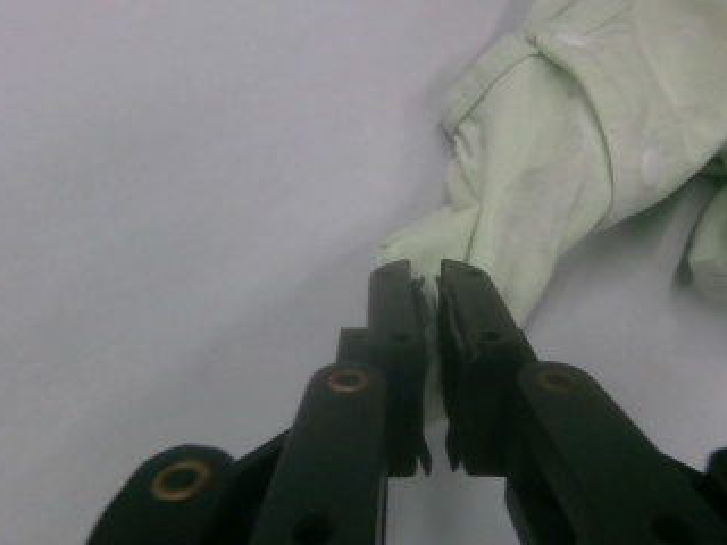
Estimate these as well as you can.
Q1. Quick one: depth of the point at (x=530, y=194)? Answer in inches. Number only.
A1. 4.1

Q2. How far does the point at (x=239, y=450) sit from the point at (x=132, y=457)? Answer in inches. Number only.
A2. 0.9

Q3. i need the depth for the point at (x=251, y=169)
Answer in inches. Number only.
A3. 5.7

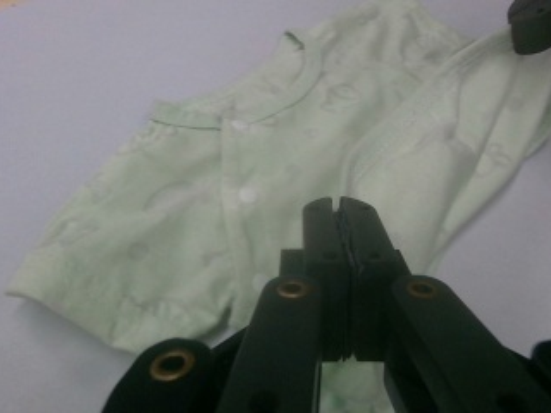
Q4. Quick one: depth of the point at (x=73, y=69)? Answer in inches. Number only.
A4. 9.0

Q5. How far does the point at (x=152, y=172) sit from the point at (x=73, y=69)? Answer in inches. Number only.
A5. 3.9

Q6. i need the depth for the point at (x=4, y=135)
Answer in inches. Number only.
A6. 7.8

